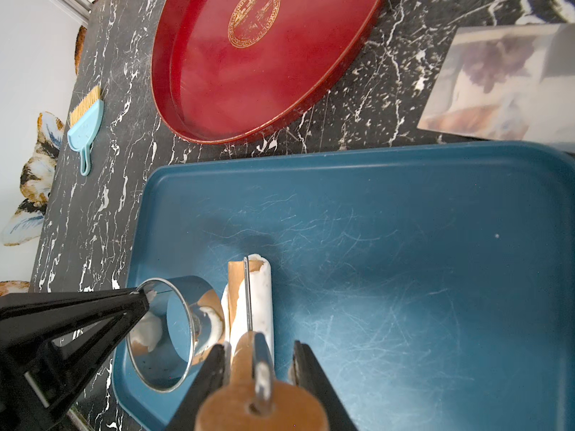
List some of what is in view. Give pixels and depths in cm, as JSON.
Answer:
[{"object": "white dough", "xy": [262, 295], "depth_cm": 19.9}, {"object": "wooden roller", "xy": [235, 279], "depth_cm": 19.5}]

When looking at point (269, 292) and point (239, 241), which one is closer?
point (269, 292)

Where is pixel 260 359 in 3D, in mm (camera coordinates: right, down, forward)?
(-9, 42, 75)

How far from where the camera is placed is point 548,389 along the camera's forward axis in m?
0.139

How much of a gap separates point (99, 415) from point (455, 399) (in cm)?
40.0

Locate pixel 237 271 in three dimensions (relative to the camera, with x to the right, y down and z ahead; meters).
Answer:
(-0.043, 0.044, 0.197)

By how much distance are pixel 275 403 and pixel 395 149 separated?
6.84 inches

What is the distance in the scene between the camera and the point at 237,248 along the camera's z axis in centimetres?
23.4

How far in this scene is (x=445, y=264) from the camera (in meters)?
0.166

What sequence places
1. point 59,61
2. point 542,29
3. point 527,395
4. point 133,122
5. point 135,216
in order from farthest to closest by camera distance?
point 59,61
point 133,122
point 135,216
point 542,29
point 527,395

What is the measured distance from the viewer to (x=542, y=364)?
0.141 metres

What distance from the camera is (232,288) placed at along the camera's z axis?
19.1 cm

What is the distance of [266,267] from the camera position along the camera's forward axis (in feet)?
0.655

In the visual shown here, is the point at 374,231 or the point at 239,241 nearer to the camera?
the point at 374,231

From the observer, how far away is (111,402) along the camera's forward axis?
28.2 cm

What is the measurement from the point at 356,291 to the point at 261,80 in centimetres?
21.8

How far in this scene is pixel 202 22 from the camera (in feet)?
1.064

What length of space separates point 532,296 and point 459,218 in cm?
5.0
